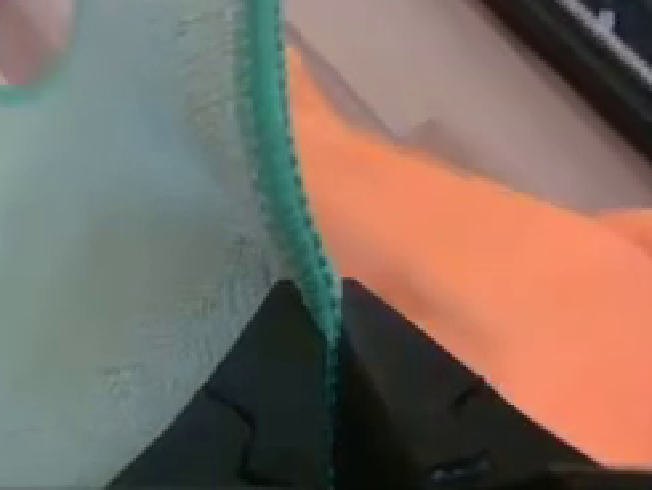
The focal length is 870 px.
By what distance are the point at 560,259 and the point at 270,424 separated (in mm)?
295

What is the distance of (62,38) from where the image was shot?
15.17 inches

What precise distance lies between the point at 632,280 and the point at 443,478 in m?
0.31

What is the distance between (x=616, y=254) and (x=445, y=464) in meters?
0.31

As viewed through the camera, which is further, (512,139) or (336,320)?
(512,139)

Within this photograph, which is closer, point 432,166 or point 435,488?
point 435,488

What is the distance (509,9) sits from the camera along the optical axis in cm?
44.4

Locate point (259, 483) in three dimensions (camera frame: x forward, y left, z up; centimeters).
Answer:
(6.1, 0.5, -1.6)

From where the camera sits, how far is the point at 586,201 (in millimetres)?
417

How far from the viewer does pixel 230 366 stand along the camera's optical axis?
0.08 meters

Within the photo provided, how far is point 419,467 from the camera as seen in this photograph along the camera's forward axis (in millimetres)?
66

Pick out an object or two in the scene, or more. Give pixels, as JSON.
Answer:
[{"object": "green-stitched hem", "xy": [302, 272]}]

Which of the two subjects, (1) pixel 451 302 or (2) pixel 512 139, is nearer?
(1) pixel 451 302

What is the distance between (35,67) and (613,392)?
0.27m

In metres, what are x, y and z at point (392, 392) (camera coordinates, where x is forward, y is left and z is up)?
(0.076, -0.005, -0.012)

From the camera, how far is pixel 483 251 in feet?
1.11

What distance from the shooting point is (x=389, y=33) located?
16.96 inches

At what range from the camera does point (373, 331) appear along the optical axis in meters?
0.09
